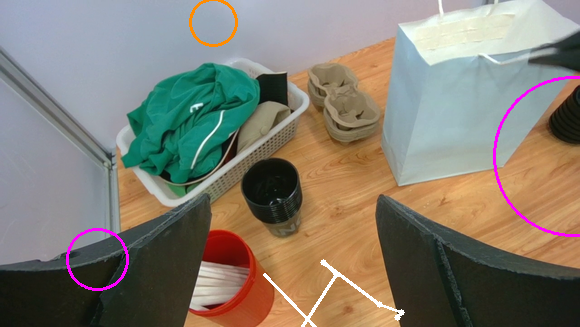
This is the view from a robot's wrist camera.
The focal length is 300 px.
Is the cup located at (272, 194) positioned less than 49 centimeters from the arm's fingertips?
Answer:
Yes.
